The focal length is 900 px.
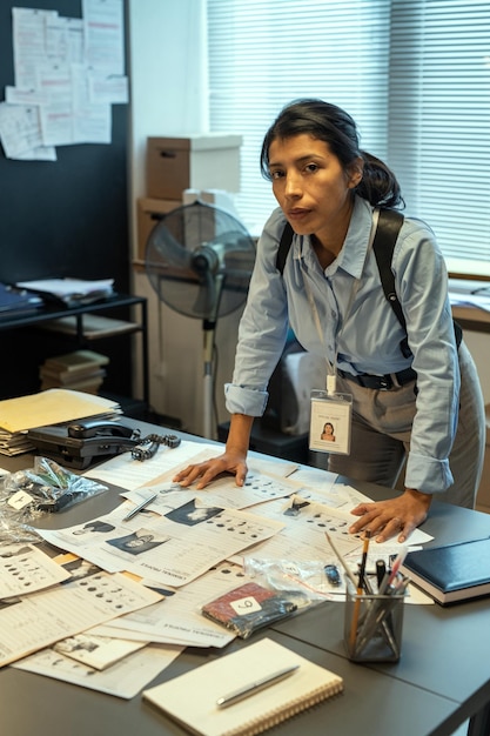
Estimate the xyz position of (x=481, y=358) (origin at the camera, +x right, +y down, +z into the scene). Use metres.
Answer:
(0.85, -0.04, 3.24)

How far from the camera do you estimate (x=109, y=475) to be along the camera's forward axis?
1.97 metres

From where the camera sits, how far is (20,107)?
11.4ft

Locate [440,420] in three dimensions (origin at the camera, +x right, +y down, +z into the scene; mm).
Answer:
(377, 101, 1734)

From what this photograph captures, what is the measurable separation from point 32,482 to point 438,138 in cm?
231

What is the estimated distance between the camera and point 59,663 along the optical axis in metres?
1.27

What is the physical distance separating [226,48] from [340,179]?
103 inches

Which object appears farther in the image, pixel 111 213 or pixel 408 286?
pixel 111 213

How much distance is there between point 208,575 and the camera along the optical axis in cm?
151

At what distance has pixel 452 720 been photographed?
1.17 metres

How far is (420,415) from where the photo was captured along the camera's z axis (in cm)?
175

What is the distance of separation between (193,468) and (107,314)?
7.60 feet

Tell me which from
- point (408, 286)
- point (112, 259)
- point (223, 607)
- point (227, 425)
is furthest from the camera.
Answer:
point (112, 259)

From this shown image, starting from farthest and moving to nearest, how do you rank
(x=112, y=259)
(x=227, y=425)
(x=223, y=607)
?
(x=112, y=259) > (x=227, y=425) > (x=223, y=607)

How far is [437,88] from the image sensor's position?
344 centimetres

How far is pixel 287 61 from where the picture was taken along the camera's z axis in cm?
391

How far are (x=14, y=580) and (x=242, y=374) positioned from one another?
2.45 feet

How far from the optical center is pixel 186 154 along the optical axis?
3852 mm

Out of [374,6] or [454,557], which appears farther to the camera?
[374,6]

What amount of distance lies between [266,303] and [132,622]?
87 centimetres

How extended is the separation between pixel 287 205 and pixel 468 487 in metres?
0.81

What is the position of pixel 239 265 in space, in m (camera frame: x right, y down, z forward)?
(-0.02, -0.39, 3.44)
